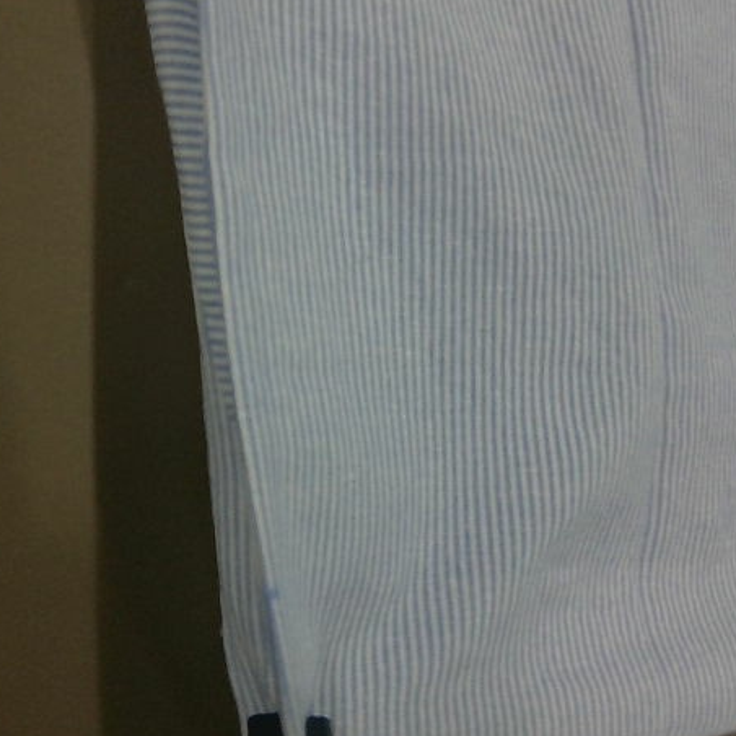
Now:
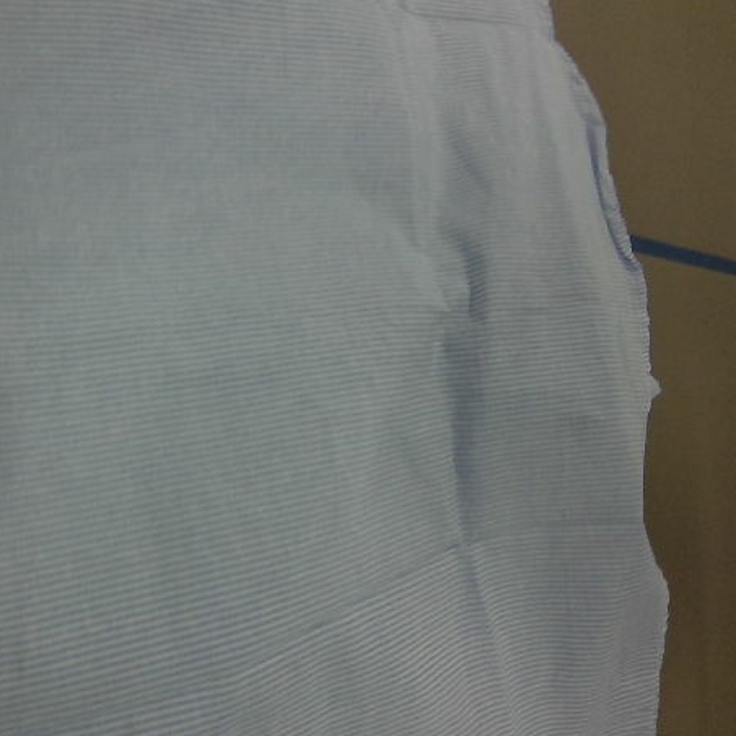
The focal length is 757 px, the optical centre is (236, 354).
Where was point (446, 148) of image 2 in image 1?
out of view
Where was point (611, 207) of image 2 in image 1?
out of view
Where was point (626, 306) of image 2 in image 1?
out of view
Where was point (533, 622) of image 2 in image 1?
out of view
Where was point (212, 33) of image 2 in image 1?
out of view
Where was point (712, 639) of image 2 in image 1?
out of view
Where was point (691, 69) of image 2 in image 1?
out of view
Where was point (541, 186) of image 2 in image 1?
out of view
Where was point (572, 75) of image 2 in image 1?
out of view
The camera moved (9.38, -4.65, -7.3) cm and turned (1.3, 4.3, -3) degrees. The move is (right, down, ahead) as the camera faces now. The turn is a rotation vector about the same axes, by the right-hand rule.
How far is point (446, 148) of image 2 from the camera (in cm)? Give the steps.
Same point in image 1: out of view, so can't triangulate
Depth ≈ 35.6 cm
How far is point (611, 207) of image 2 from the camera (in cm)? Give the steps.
Same point in image 1: out of view, so can't triangulate
Depth ≈ 39.4 cm
